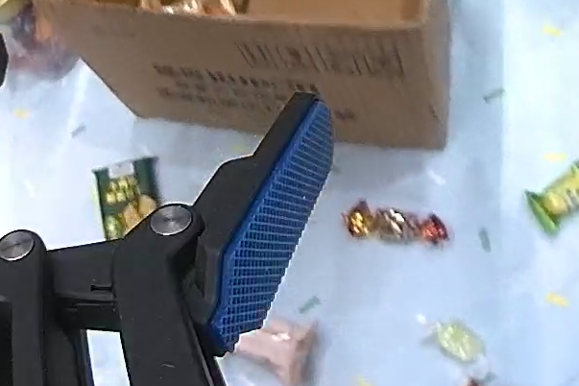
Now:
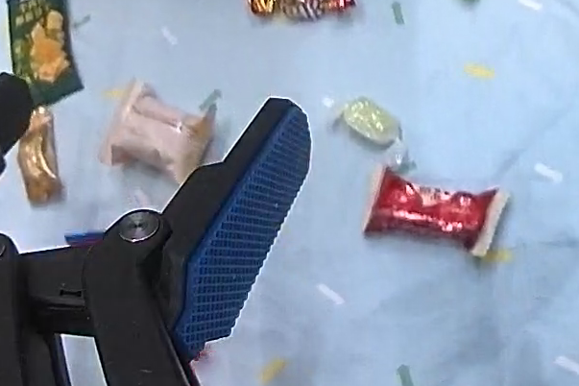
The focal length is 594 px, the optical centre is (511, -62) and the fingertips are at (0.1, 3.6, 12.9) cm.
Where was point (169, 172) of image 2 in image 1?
[279, 375]
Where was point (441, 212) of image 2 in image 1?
out of view
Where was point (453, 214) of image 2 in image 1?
out of view
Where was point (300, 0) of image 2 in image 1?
[395, 228]
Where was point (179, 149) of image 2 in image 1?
[286, 357]
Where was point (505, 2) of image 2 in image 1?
out of view
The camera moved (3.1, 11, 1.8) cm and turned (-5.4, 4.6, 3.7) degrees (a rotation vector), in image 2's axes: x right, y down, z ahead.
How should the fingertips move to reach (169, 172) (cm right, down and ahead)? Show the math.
Match in image 1: (279, 375)
Lens distortion: too large to triangulate
Depth ≈ 23.2 cm
Right of the camera ≈ -16.2 cm
Down from the camera ≈ 11.1 cm
Offset = (right, down, depth) − fingertips = (-16.2, 11.1, 23.2) − (0.1, 3.6, 12.9) = (-16.3, 7.5, 10.3) cm
Between the fingers? no
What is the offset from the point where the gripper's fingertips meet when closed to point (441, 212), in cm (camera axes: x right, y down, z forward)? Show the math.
Match in image 1: out of view, so can't triangulate
Depth ≈ 23.7 cm
Right of the camera ≈ -3.0 cm
Down from the camera ≈ 11.9 cm
Offset = (right, down, depth) − fingertips = (-3.0, 11.9, 23.7) − (0.1, 3.6, 12.9) = (-3.1, 8.3, 10.8) cm
Between the fingers? no
